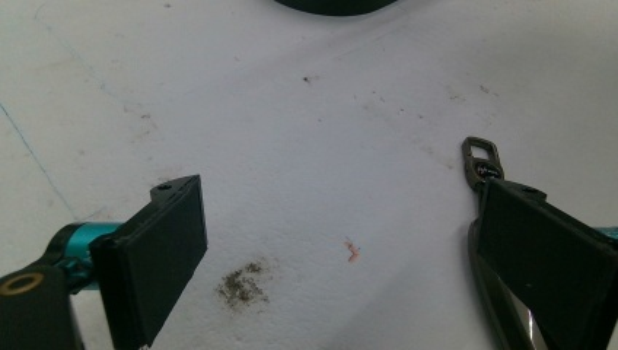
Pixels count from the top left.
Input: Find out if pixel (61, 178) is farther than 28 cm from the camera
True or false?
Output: false
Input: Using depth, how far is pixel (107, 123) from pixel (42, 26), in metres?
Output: 0.129
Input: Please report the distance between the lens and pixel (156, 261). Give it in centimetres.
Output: 6.9
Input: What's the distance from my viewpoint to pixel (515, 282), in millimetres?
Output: 82
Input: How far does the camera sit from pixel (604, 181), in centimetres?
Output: 20.8
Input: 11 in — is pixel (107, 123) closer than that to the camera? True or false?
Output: true
